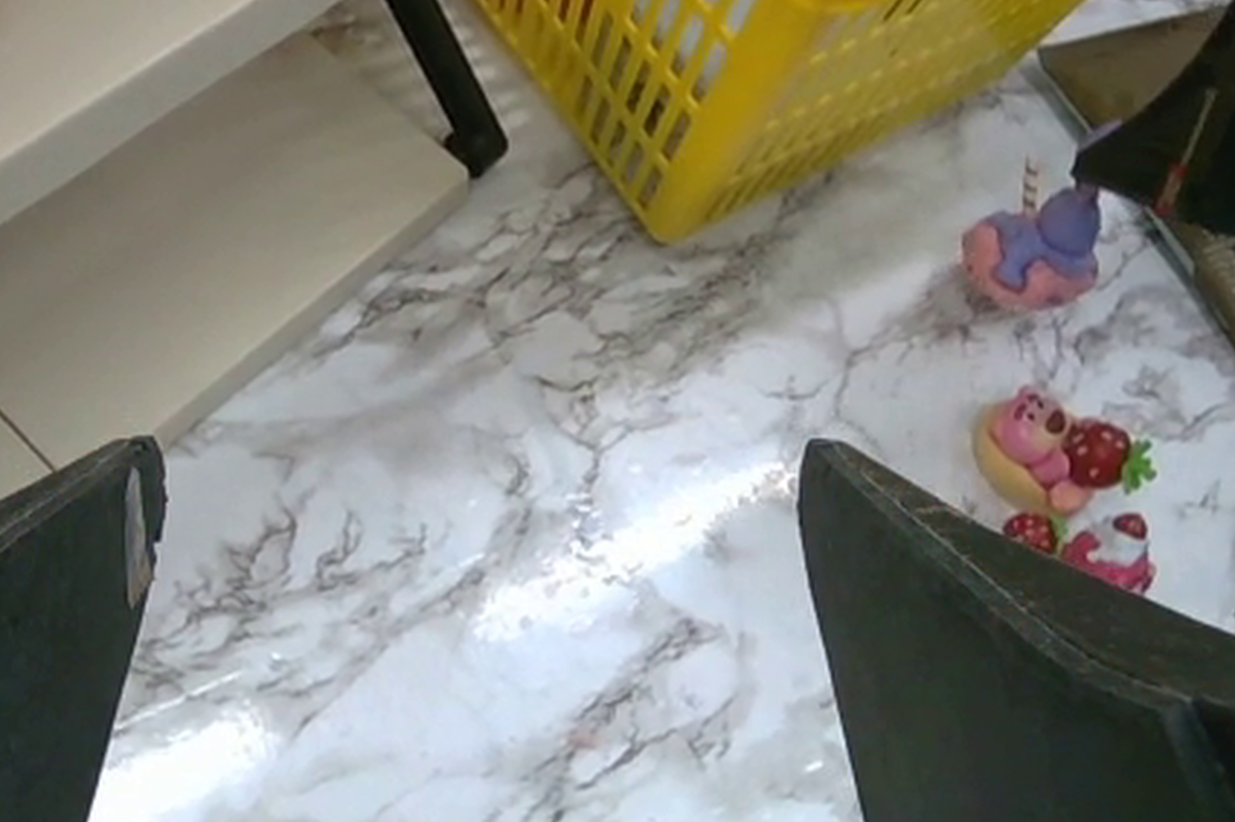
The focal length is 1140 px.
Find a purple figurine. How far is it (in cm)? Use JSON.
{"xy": [1030, 259], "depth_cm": 54.7}
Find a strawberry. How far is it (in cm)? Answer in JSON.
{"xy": [1102, 454], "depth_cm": 51.0}
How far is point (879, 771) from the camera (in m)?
0.117
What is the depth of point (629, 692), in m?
0.478
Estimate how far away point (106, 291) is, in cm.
49.3
